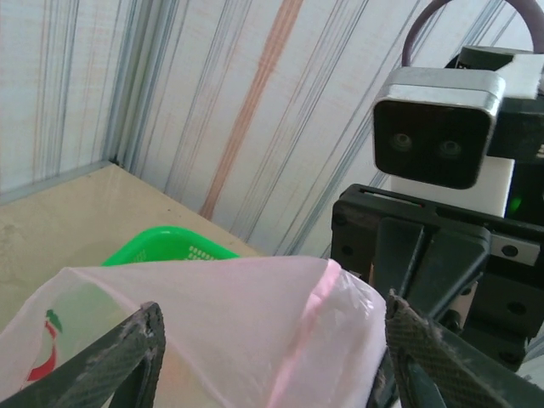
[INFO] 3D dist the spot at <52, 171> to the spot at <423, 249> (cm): 72.1
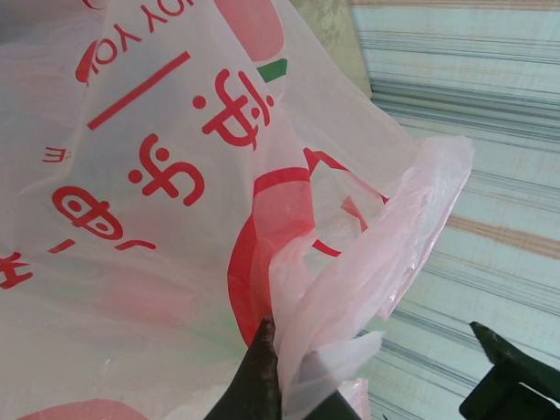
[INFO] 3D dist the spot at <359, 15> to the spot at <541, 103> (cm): 41.1
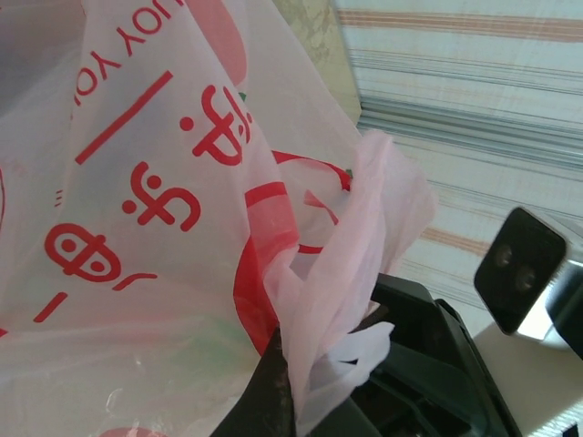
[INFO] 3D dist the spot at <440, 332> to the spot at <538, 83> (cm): 64.8
